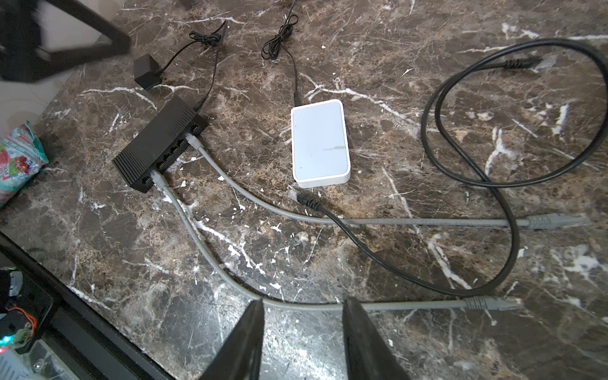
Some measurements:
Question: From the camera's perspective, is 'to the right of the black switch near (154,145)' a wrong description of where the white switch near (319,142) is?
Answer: no

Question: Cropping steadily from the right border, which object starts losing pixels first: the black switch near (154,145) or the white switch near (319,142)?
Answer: the white switch

